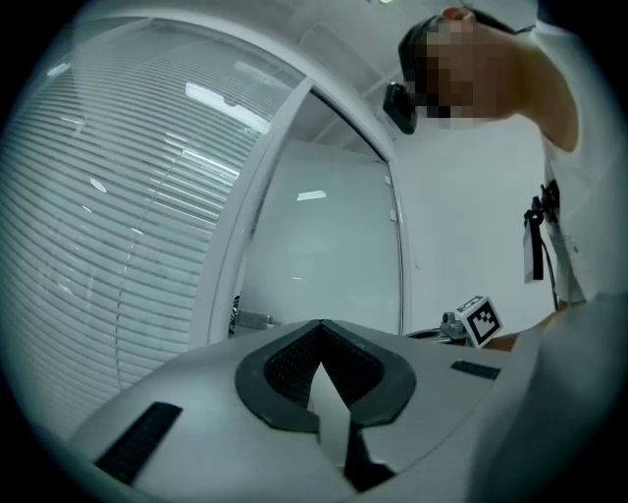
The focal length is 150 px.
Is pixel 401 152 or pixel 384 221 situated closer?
pixel 384 221

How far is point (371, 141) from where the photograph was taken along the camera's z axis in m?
1.093

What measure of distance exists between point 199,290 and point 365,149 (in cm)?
138.0

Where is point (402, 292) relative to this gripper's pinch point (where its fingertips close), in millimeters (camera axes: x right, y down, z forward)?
(533, 211, 722)

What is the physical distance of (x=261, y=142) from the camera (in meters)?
0.383

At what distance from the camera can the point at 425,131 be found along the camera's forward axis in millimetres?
1161

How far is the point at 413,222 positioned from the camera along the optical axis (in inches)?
42.79

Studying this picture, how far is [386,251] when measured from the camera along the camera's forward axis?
2.868ft

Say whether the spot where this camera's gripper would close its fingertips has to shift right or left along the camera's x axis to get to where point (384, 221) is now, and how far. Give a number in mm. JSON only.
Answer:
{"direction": "right", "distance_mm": 450}

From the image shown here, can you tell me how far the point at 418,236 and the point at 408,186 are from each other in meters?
0.524

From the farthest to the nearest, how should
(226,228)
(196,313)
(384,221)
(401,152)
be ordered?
(401,152), (384,221), (226,228), (196,313)

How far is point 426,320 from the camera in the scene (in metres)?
0.808

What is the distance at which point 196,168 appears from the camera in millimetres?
269

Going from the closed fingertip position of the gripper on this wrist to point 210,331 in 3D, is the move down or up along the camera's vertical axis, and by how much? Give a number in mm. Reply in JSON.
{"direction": "down", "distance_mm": 113}

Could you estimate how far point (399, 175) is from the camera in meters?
1.295

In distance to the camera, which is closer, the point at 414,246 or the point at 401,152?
the point at 414,246

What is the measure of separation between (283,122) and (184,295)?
624 millimetres

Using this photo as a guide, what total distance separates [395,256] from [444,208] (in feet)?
1.942

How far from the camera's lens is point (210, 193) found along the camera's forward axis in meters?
0.285

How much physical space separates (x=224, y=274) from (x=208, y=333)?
0.127 m

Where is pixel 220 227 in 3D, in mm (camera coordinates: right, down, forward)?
(-209, -49, 288)

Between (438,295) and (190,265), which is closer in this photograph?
(190,265)

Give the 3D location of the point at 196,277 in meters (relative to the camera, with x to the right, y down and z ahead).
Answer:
(-0.237, 0.055, 0.245)

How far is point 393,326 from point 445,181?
4.015 ft

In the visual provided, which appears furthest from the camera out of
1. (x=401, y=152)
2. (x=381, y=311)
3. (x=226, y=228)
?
(x=401, y=152)

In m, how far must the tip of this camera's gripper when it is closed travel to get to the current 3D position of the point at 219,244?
0.283

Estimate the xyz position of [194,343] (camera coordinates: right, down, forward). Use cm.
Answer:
(-23.9, 18.4, 21.4)
